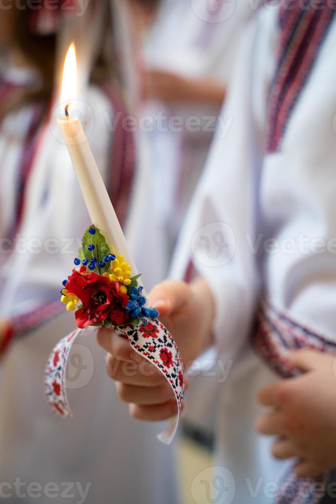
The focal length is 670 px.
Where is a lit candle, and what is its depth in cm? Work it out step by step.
Pixel: (89, 168)
Endpoints: (70, 45), (132, 275)
Span in the image = √((132 − 70)² + (275 − 45)²) = 238 px
Actual span ≈ 14.1 cm
Depth = focal length × actual span / span in the image = 670 × 14.1 / 238 = 39.7 cm
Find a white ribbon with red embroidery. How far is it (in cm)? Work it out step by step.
Pixel: (140, 342)
Endpoints: (45, 376), (181, 360)
Span in the image = √((181 − 45)² + (376 − 360)²) = 137 px
Actual span ≈ 8.5 cm
Depth = focal length × actual span / span in the image = 670 × 8.5 / 137 = 41.6 cm
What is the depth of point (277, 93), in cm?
59.2
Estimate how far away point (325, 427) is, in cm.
50.2
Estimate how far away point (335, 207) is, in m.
0.54
